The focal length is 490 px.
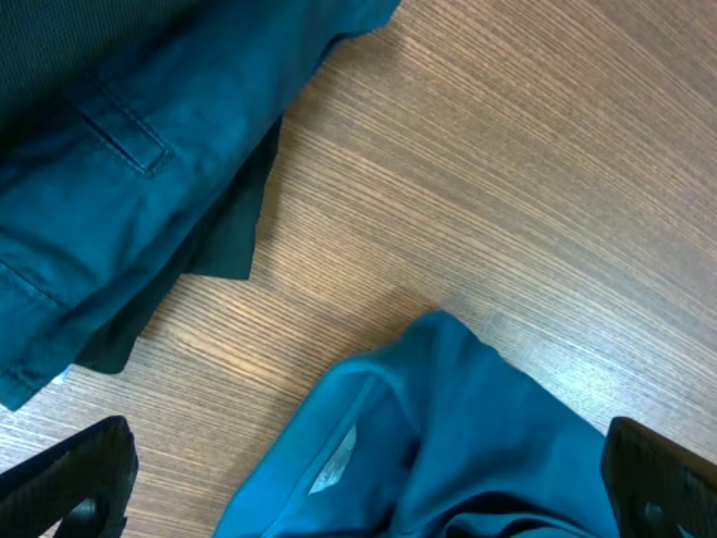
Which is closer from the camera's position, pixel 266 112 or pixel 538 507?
pixel 266 112

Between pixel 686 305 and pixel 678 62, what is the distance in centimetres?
16.2

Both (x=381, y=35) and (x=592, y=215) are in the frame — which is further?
(x=592, y=215)

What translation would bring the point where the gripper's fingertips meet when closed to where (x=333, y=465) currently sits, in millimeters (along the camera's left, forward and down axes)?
(16, 182, 78)

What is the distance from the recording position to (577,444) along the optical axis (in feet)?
0.90

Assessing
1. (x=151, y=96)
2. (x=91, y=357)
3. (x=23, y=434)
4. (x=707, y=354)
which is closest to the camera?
(x=151, y=96)

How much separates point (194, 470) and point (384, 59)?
24.7cm

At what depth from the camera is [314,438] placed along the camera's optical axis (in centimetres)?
26.9

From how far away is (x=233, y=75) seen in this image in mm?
176

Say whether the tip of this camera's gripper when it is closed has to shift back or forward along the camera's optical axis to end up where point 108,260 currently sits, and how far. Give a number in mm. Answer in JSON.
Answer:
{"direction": "forward", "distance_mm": 77}

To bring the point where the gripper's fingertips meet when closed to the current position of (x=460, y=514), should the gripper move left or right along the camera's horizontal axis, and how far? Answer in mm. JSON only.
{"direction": "right", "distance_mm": 50}

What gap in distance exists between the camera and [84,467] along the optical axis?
80 millimetres

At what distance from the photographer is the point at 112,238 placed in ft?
0.56

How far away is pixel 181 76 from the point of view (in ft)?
0.57

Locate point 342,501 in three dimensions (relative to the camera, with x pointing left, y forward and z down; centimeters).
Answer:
(0.9, 28.4, 13.7)

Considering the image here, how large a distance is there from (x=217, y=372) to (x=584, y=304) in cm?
23.1

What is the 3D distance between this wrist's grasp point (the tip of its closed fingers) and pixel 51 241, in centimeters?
13.3

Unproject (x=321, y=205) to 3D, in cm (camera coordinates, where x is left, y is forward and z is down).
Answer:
(2.0, 26.2, -3.4)

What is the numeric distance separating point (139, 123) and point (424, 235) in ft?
0.52

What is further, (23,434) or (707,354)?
(707,354)

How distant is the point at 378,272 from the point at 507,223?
8.4 centimetres

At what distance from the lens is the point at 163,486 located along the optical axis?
0.27 meters

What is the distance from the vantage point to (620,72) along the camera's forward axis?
0.29 meters

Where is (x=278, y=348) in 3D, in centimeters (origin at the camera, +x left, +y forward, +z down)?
(4.4, 27.0, 4.4)

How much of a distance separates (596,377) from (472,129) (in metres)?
0.19

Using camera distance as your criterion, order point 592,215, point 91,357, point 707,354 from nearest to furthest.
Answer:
point 91,357, point 592,215, point 707,354

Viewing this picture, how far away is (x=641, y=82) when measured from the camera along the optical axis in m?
0.29
